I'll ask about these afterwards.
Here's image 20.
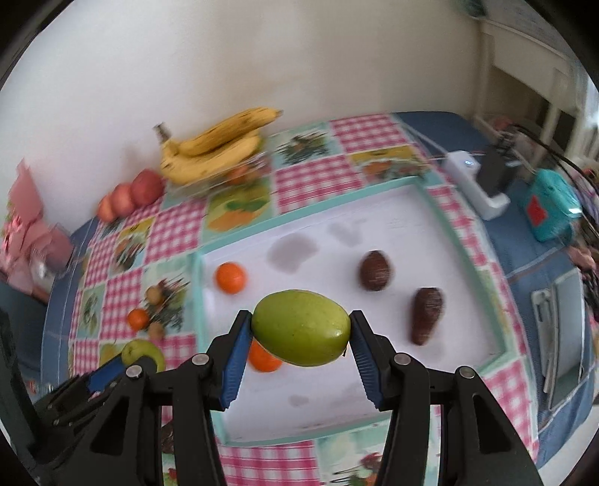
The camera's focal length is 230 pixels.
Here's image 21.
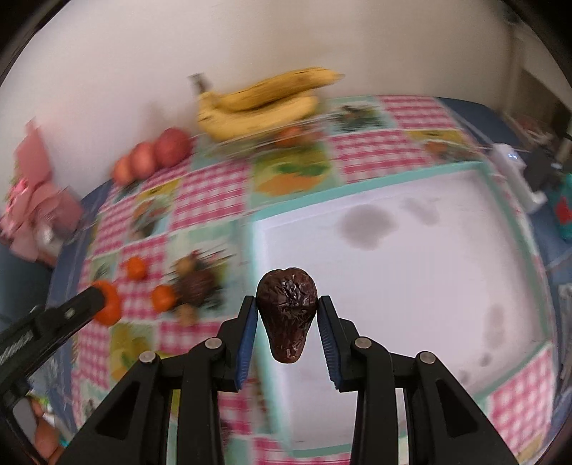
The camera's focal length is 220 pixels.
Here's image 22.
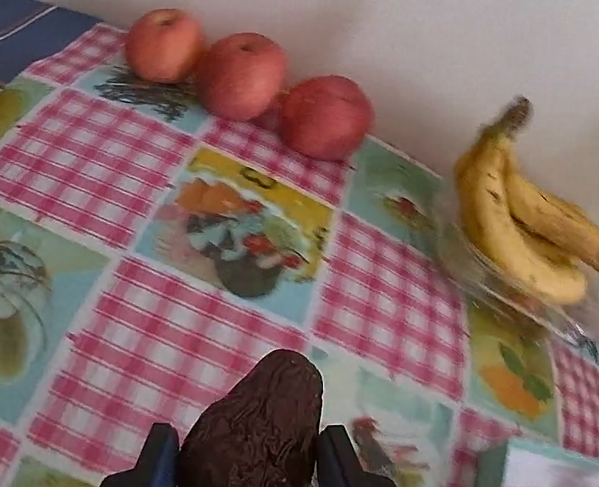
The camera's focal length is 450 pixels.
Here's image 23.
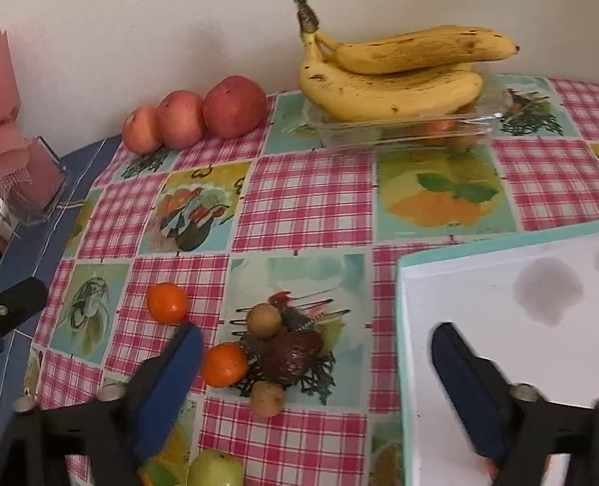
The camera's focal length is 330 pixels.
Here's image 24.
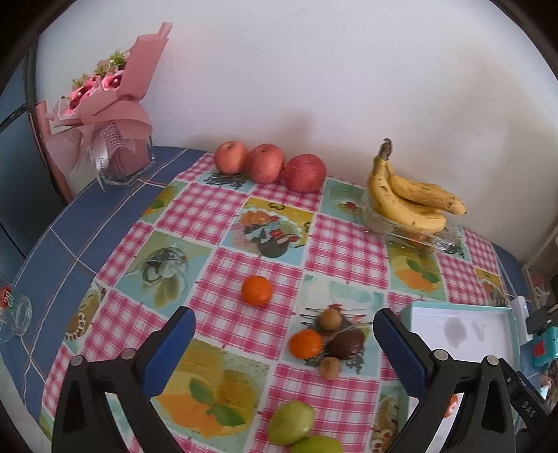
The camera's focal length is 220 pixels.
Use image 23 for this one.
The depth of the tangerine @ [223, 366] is 20 centimetres.
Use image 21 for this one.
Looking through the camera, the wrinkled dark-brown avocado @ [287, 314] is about 10 centimetres away.
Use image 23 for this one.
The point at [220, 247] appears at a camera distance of 29 centimetres.
